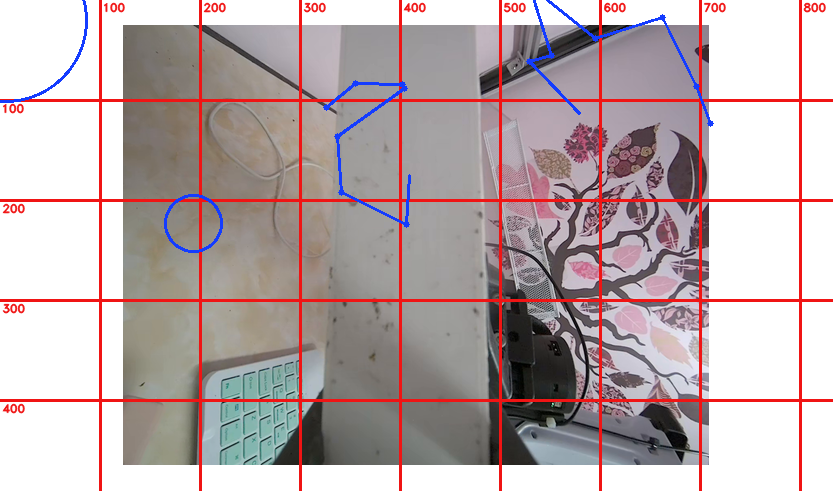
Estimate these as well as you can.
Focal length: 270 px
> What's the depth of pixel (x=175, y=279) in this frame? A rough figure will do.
Depth: 223mm.
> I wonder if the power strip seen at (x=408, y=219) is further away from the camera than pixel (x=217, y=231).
no
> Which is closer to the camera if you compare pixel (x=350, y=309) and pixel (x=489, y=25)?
Closer: pixel (x=350, y=309)
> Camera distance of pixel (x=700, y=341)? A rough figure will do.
I'd say 629mm.
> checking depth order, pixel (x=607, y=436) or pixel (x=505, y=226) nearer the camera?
Pixel (x=607, y=436) is closest.
